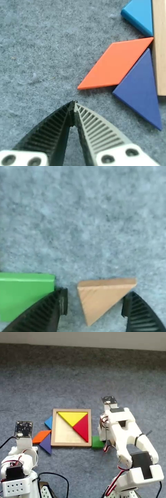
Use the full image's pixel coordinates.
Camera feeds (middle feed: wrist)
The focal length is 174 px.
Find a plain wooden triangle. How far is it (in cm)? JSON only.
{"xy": [99, 295], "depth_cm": 10.9}
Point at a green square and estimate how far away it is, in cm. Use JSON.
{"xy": [24, 291], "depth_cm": 10.7}
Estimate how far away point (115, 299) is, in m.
0.110
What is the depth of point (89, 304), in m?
0.113
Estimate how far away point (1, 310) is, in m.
0.115
